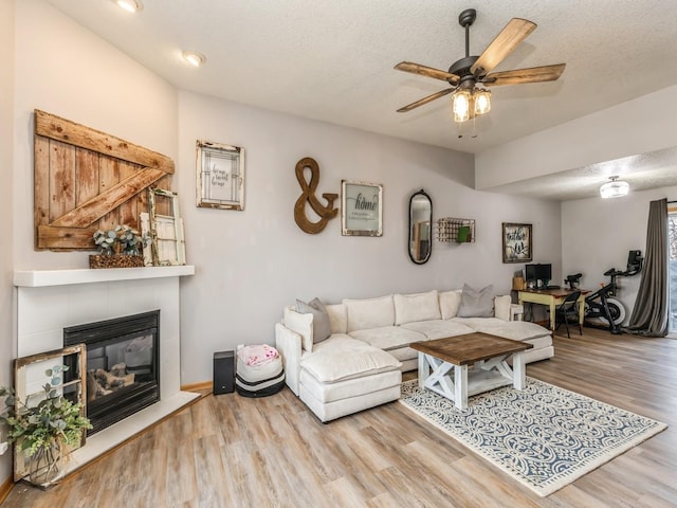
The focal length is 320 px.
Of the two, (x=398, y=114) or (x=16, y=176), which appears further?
(x=398, y=114)

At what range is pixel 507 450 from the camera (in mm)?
2197

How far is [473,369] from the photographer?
344cm

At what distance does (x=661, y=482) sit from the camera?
1.89 m

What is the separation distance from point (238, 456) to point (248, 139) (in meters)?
2.96

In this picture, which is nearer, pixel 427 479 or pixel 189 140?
pixel 427 479

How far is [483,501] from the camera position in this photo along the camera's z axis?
5.78ft

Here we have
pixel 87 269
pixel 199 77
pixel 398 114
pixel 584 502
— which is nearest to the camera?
pixel 584 502

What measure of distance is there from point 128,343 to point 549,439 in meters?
3.34

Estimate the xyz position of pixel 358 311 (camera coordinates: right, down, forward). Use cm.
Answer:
(24, 70, 389)

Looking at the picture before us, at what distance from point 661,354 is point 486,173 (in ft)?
11.0

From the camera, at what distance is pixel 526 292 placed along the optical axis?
543 centimetres

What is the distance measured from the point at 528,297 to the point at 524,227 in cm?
131

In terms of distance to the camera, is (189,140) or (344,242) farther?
(344,242)

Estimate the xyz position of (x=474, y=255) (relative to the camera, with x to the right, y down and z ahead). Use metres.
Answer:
(2.22, 0.03, 5.20)

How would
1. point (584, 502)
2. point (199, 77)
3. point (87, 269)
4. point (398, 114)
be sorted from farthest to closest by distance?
point (398, 114) → point (199, 77) → point (87, 269) → point (584, 502)

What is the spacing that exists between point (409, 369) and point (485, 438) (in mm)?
1327

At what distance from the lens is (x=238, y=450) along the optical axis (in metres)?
2.23

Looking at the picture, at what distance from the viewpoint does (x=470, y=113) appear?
2.19 m

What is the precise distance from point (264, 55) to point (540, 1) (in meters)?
1.98

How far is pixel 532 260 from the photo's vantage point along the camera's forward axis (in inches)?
235

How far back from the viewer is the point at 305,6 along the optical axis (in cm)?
210

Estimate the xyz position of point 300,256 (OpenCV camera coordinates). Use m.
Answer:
(-0.45, 0.03, 3.79)
